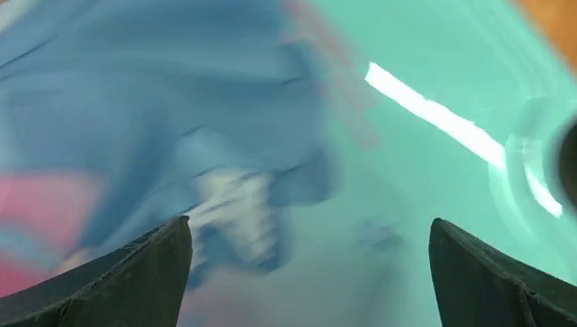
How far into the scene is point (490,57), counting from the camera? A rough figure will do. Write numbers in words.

eighteen centimetres

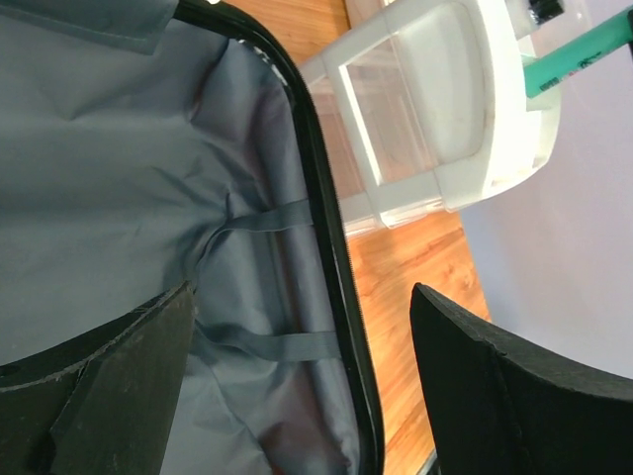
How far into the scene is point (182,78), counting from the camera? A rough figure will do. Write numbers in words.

thirty-six centimetres

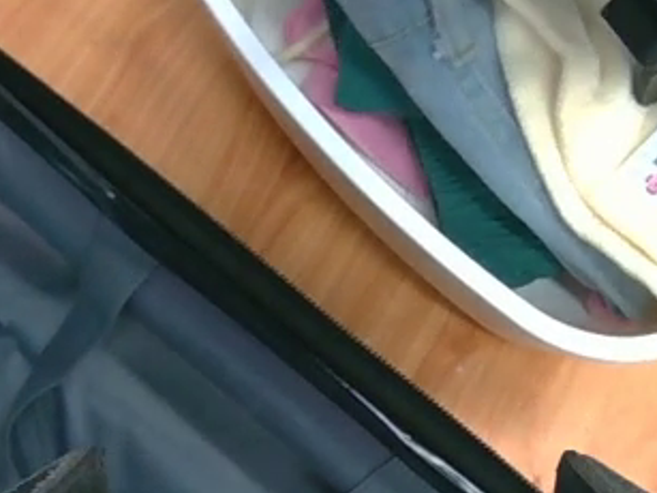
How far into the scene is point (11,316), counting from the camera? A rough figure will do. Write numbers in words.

thirty-three centimetres

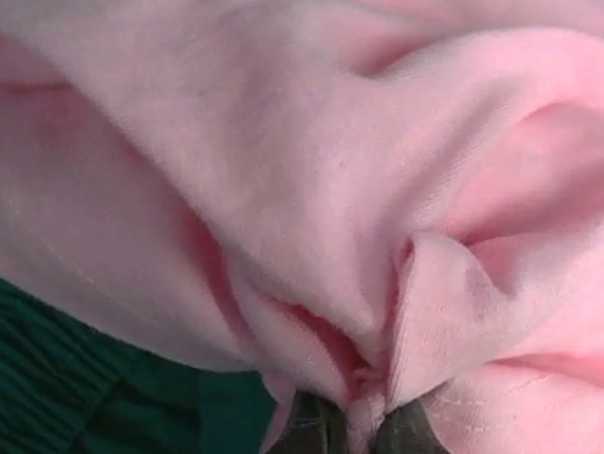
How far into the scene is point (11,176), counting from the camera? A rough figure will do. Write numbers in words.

sixteen centimetres

